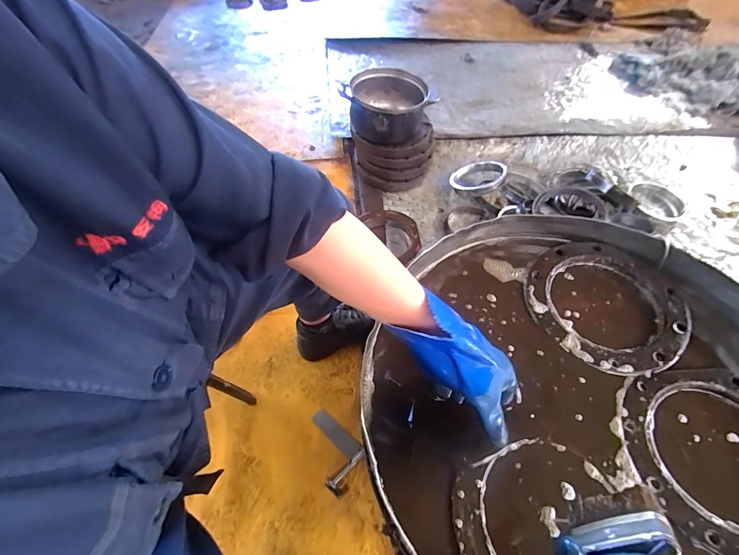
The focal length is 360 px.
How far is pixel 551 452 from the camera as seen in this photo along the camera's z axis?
438 mm

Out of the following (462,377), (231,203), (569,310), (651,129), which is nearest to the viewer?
(231,203)

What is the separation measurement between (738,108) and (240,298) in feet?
6.548

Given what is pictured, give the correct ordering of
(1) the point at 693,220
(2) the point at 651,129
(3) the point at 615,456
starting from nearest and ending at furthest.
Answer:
(3) the point at 615,456 < (1) the point at 693,220 < (2) the point at 651,129

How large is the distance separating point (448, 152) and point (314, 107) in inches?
26.05

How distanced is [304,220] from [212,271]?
0.734 feet

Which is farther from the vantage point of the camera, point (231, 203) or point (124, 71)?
point (231, 203)

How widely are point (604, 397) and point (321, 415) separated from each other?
0.548 metres

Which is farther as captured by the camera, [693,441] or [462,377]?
[693,441]

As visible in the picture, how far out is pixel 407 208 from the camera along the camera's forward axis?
1.152 m

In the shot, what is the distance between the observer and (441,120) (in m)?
1.460

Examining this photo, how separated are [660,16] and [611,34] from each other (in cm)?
35.5

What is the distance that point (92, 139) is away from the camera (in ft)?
0.660

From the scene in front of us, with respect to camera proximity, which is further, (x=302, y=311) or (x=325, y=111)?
(x=325, y=111)

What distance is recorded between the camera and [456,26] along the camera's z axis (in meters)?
2.152

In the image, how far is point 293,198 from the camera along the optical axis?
1.012 feet

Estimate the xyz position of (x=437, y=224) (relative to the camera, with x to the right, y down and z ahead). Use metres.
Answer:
(0.210, -0.164, 1.114)

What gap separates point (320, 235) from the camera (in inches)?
13.08

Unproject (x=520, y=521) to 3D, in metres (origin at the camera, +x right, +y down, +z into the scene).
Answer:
(0.168, 0.270, 0.399)

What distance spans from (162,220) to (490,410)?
364mm

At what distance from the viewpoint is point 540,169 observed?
1266 mm

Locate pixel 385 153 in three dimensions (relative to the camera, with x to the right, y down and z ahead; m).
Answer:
(0.048, -0.378, 1.094)

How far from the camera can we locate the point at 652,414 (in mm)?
461
